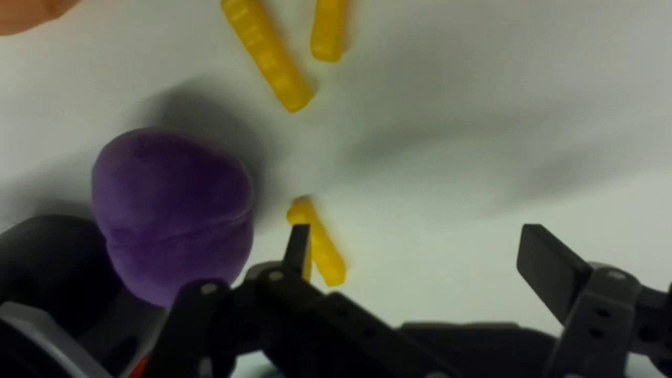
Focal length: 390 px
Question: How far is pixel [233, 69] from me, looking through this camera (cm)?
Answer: 17.5 cm

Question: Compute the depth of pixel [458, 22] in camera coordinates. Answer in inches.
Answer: 6.0 in

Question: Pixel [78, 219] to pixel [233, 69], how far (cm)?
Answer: 14.2 cm

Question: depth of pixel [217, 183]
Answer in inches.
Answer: 6.5 in

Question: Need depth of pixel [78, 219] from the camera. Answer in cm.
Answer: 23.1 cm

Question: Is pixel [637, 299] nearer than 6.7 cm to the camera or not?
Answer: no

